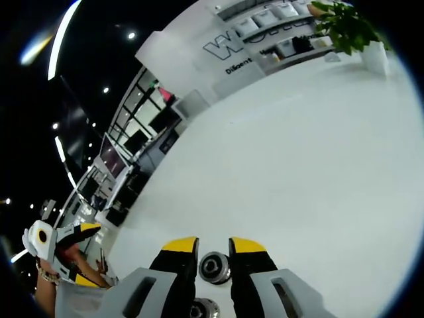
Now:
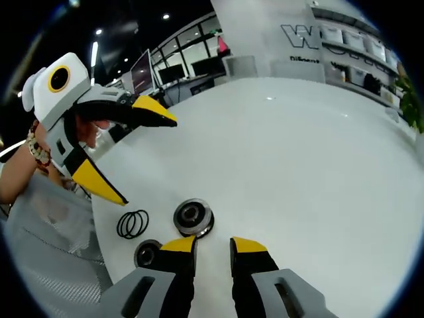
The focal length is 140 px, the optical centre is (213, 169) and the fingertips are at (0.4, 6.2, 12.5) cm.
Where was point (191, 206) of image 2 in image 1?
[209, 259]
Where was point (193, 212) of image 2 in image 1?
[213, 265]
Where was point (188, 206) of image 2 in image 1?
[207, 260]
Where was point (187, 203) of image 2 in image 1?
[205, 258]
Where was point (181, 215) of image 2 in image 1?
[204, 270]
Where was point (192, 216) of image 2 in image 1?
[212, 268]
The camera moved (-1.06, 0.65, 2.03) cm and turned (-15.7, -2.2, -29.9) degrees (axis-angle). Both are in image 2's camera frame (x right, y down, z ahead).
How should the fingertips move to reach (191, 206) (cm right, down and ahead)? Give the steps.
In image 1: (209, 259)
Lens distortion: too large to triangulate
Estimated depth ≈ 14.4 cm
Right of the camera ≈ -2.4 cm
Down from the camera ≈ 4.0 cm
Offset = (right, down, depth) − fingertips = (-2.4, 4.0, 14.4) − (0.4, 6.2, 12.5) = (-2.8, -2.2, 1.9) cm
Would the fingertips close on that exact spot? no
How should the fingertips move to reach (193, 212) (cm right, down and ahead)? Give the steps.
In image 1: (213, 265)
Lens distortion: too large to triangulate
Estimated depth ≈ 13.7 cm
Right of the camera ≈ -2.0 cm
Down from the camera ≈ 4.5 cm
Offset = (right, down, depth) − fingertips = (-2.0, 4.5, 13.7) − (0.4, 6.2, 12.5) = (-2.4, -1.7, 1.2) cm
Would the fingertips close on that exact spot? maybe
